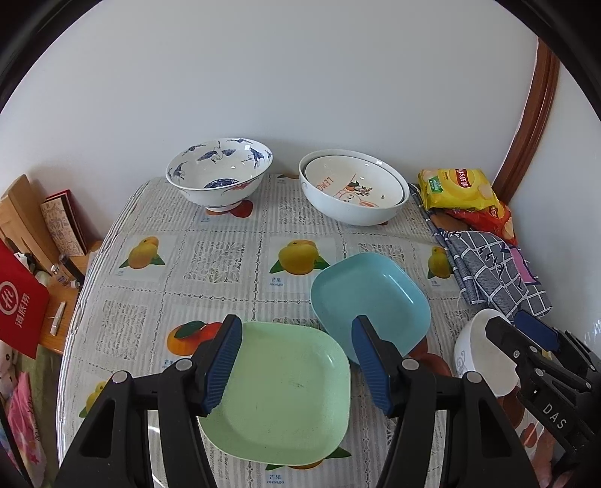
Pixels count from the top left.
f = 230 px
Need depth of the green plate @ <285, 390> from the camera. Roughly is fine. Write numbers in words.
twenty-one centimetres
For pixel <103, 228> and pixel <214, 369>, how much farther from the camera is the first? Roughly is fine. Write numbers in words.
forty-five centimetres
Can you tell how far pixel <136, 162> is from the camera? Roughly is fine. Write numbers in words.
forty-one centimetres
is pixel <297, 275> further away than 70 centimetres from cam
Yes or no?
no
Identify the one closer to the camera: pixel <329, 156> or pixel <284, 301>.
pixel <284, 301>
